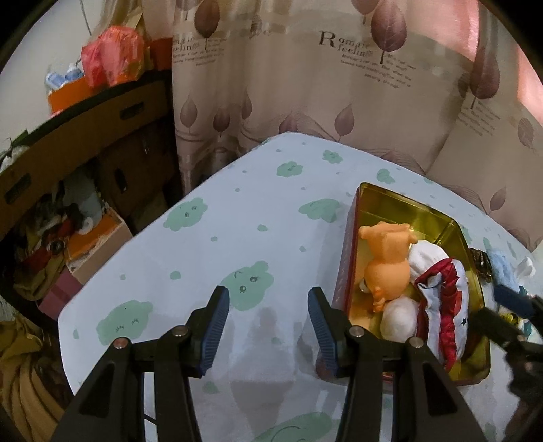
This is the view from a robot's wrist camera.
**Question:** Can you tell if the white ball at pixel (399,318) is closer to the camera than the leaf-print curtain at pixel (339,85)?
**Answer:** yep

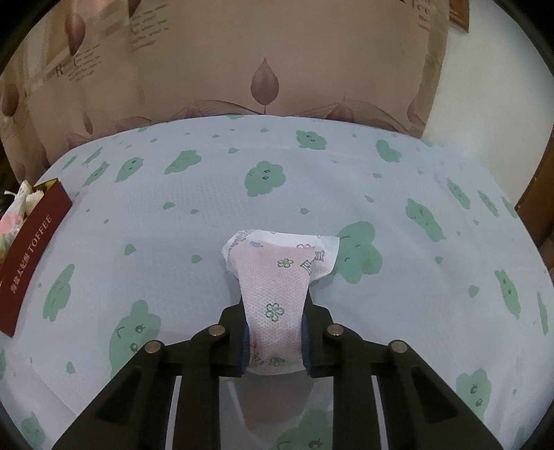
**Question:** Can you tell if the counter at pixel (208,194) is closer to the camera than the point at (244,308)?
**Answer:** nope

